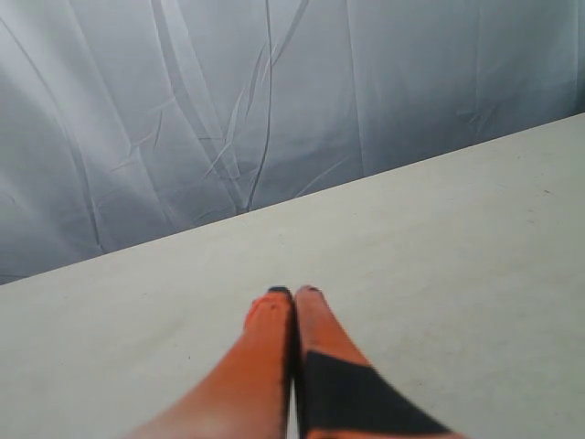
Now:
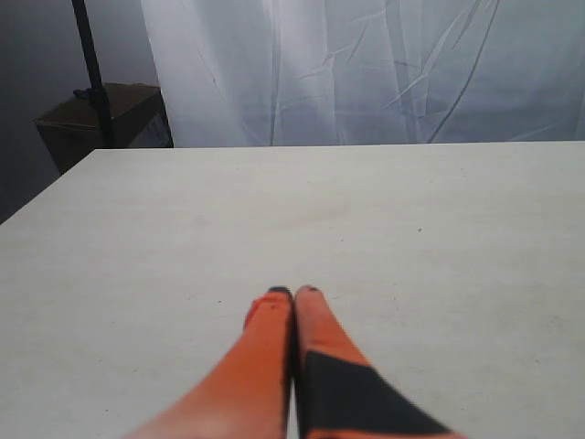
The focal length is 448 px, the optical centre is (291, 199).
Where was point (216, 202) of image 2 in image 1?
[53, 351]
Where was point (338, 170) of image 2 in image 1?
[173, 268]
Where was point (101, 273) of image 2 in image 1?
out of view
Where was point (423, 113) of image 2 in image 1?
[239, 175]
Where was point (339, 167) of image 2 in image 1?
[174, 264]
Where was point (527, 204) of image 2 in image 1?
[337, 259]
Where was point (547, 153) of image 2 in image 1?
[343, 197]
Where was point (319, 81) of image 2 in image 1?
[131, 171]
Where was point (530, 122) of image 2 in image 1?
[327, 160]
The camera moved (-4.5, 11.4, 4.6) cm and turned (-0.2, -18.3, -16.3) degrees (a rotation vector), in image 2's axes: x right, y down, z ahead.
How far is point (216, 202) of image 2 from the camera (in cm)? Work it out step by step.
In image 1: (53, 351)
Lens distortion: small
Corrected for the turn = (53, 351) rotated by (0.2, 18.3, 16.3) degrees = (185, 286)
Disparity in y = 286 - 202 = 84 px
Pixels from centre = 286 - 199 = 87 px
Depth = (focal length * move down - pixels from centre * move ahead) / disparity = (448 * 11.4 - 87 * 4.6) / 84 = (5107.2 - 400.2) / 84 = 4707 / 84 = 56.0 cm
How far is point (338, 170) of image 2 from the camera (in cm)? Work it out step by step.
In image 1: (173, 268)
Lens distortion: small
Corrected for the turn = (173, 268) rotated by (0.2, 18.3, 16.3) degrees = (303, 249)
Disparity in y = 249 - 170 = 79 px
Pixels from centre = 249 - 199 = 50 px
Depth = (focal length * move down - pixels from centre * move ahead) / disparity = (448 * 11.4 - 50 * 4.6) / 79 = (5107.2 - 230) / 79 = 4877.2 / 79 = 61.7 cm
